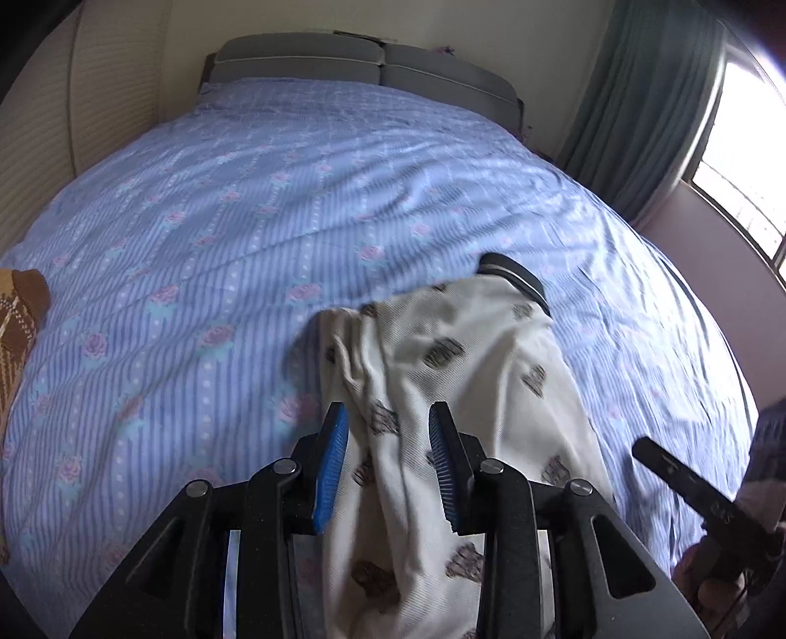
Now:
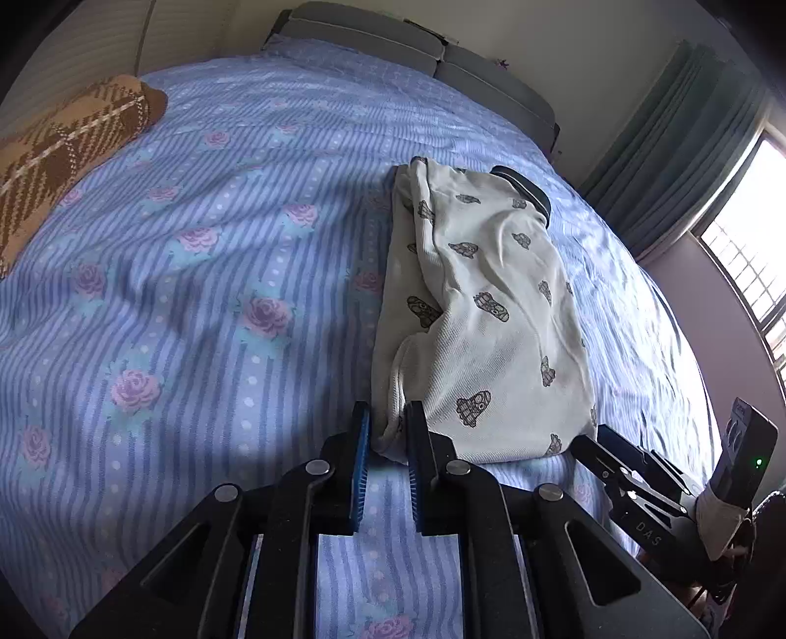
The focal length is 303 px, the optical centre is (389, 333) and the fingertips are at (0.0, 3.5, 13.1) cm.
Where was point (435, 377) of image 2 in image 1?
out of view
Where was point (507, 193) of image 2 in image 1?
[504, 299]
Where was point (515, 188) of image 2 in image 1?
[513, 285]
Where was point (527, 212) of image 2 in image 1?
[535, 322]
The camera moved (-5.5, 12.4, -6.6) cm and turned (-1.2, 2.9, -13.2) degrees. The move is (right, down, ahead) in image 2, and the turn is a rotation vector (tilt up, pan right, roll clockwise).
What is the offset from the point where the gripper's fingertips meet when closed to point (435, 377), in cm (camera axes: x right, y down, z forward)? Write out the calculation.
Same point in image 1: out of view, so can't triangulate
Depth ≈ 12.6 cm
Right of the camera = (x − centre x) × depth / focal length = (435 − 389) × 12.6 / 303 = 1.9 cm
Down from the camera = (y − centre y) × depth / focal length = (377 − 333) × 12.6 / 303 = 1.8 cm
Offset = (right, down, depth) − fingertips = (1.9, 1.8, 12.6) − (0.0, 3.5, 13.1) = (1.9, -1.7, -0.5) cm
Between the fingers? maybe
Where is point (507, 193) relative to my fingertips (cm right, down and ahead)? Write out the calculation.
Same point in image 1: (504, 299)
Lens distortion: too large to triangulate
Depth ≈ 23.9 cm
Right of the camera ≈ 10.8 cm
Down from the camera ≈ -12.7 cm
Offset = (right, down, depth) − fingertips = (10.8, -12.7, 23.9) − (0.0, 3.5, 13.1) = (10.8, -16.2, 10.8) cm
Between the fingers? no
